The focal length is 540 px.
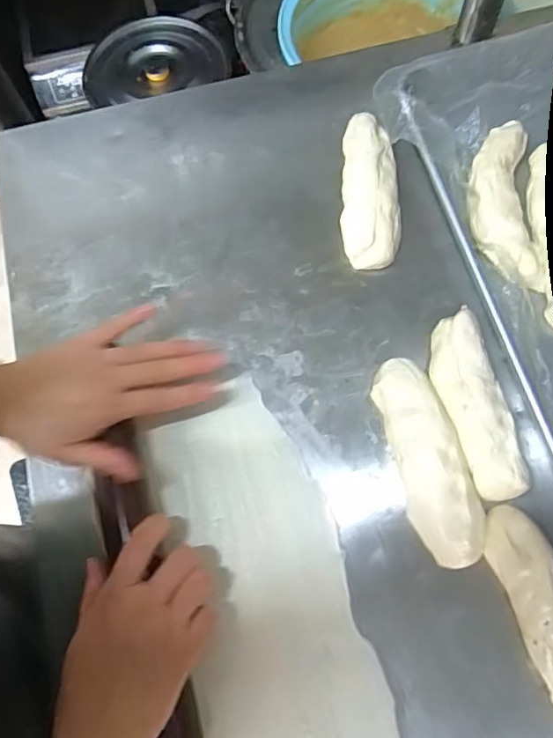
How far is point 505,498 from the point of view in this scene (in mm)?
423

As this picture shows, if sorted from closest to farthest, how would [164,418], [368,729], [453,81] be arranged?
[368,729], [164,418], [453,81]

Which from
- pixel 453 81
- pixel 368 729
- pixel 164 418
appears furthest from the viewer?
pixel 453 81

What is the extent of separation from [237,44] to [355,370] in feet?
3.063

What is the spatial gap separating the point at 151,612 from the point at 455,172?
0.450 metres

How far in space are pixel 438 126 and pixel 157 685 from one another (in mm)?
506

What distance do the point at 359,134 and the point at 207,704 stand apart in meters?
0.503

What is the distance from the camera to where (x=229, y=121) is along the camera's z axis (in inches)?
22.73

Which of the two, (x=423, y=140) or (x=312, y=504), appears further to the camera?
(x=423, y=140)

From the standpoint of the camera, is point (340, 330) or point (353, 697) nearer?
point (353, 697)

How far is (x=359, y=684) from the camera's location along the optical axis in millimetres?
395

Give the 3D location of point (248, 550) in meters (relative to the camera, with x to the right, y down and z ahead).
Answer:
(-0.022, 0.142, 0.427)

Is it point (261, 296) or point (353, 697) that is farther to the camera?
point (261, 296)

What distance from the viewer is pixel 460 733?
384 millimetres

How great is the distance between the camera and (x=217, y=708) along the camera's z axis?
1.277 ft

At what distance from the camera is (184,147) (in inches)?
22.54

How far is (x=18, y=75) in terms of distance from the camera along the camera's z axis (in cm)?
144.6

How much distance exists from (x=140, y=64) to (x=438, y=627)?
1256 millimetres

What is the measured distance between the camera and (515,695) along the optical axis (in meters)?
0.397

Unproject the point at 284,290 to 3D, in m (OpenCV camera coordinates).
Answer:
(0.008, -0.072, 0.497)

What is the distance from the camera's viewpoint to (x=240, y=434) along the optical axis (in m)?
0.454

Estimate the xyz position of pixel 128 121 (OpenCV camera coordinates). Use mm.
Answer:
(-154, -257, 563)

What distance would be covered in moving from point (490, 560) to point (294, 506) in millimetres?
153
